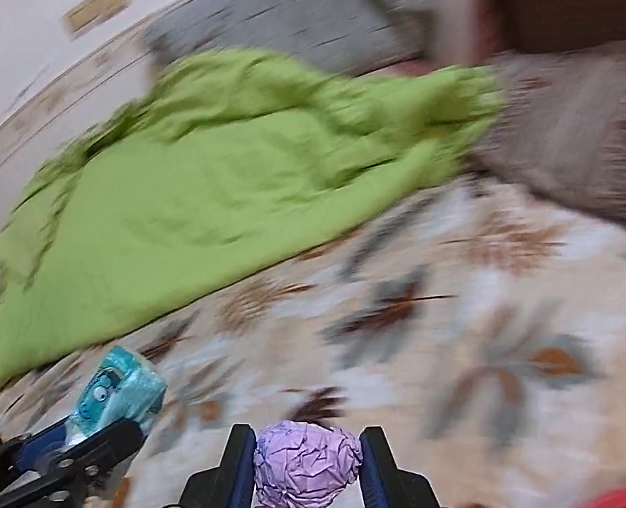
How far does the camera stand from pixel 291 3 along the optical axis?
0.833 meters

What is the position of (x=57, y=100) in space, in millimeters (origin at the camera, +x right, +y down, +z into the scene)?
(-665, -442, 924)

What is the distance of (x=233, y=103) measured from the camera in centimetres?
81.6

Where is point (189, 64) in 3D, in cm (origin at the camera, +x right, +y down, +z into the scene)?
(-26.0, -42.5, 83.0)

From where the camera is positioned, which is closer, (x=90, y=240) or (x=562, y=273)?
(x=562, y=273)

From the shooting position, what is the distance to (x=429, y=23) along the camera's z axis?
2.797 ft

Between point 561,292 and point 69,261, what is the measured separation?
0.817m

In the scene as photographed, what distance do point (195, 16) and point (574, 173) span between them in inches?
32.21

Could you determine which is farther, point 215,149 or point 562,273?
point 215,149

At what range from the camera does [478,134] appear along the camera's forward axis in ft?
2.084

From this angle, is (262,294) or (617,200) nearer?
(617,200)

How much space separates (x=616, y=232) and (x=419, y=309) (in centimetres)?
24.9

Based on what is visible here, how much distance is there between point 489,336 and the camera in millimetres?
346

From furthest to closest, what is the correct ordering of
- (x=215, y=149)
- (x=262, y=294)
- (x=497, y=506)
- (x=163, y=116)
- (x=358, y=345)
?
(x=163, y=116), (x=215, y=149), (x=262, y=294), (x=358, y=345), (x=497, y=506)

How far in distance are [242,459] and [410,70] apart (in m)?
0.957

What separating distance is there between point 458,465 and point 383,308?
0.739 ft

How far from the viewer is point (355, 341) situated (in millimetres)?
426

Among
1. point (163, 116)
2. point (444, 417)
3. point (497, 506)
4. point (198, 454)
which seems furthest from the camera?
point (163, 116)

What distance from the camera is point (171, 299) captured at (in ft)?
2.252

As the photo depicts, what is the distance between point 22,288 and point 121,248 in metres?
0.266

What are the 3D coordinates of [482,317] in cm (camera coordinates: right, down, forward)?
(16.0, 5.5, 37.0)

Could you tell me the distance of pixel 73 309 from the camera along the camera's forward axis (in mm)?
712

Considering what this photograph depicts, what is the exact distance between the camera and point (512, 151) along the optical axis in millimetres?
565
